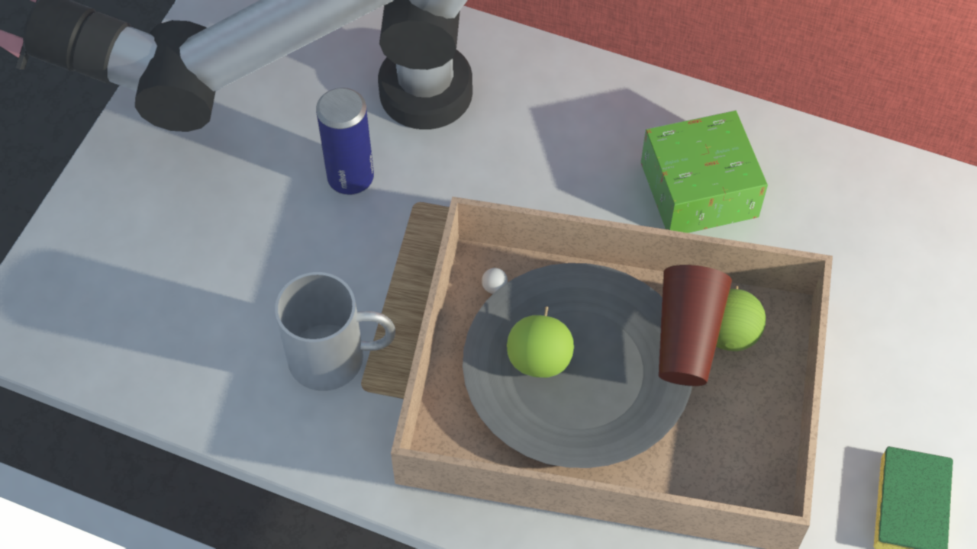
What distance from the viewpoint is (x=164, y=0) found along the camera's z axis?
3.085 meters

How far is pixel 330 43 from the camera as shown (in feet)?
5.972

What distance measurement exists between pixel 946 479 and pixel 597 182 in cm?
49.6

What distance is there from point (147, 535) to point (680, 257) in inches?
33.09

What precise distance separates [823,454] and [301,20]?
2.275 ft

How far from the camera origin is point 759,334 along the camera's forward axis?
1.567 meters

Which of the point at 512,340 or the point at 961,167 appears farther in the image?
the point at 961,167

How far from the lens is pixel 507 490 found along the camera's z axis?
1.492 meters

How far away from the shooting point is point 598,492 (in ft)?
4.767

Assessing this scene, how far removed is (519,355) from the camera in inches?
60.46

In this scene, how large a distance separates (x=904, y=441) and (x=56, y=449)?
1.548m

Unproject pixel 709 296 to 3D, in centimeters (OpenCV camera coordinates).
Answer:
(21.8, 2.1, 151.2)

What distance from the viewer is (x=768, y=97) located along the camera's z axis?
6.511ft

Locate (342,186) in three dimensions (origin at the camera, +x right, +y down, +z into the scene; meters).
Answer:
(-0.161, -0.097, 1.691)

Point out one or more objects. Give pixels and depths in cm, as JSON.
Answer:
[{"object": "sponge", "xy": [913, 500], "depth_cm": 149.5}, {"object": "can", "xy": [345, 140], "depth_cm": 161.6}]

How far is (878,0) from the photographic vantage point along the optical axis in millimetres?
1768

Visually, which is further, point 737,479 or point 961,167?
point 961,167
